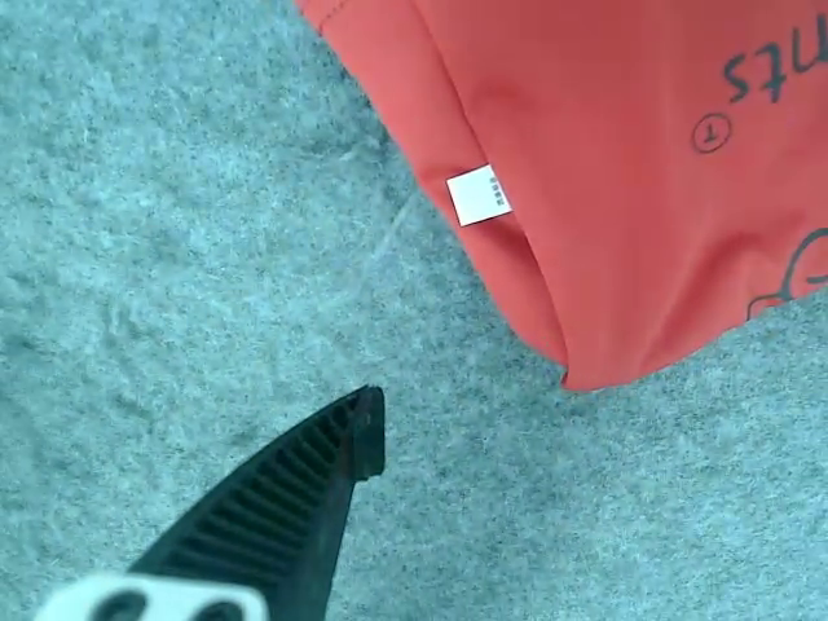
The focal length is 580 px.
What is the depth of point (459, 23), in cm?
15.1
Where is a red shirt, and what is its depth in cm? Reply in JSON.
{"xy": [651, 132], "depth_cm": 16.5}
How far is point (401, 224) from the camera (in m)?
0.20
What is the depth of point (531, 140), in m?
0.16
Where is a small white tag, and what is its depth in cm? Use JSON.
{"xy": [479, 197], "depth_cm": 17.0}
